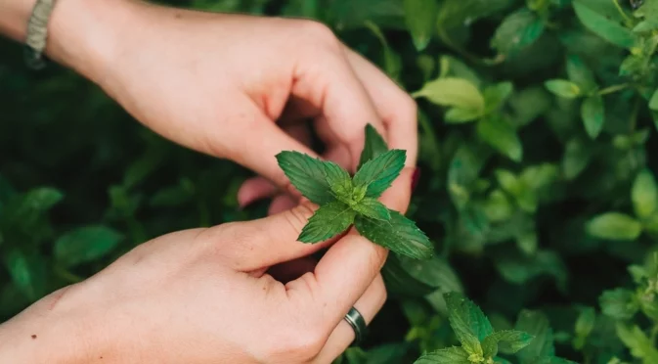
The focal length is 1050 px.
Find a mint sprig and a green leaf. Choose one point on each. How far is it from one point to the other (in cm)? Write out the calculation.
Mint sprig: at (355, 197), depth ≈ 48.2 cm
Green leaf: at (396, 235), depth ≈ 47.5 cm
Gap in the image plane ≈ 2.5 cm
Depth gap = 48.2 - 47.5 = 0.7 cm
Straight-line distance = sqrt(gap in the image plane^2 + depth gap^2) = sqrt(2.5^2 + 0.7^2) = 2.6 cm
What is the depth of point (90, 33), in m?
0.552
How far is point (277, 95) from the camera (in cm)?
54.4
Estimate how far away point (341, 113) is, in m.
0.531
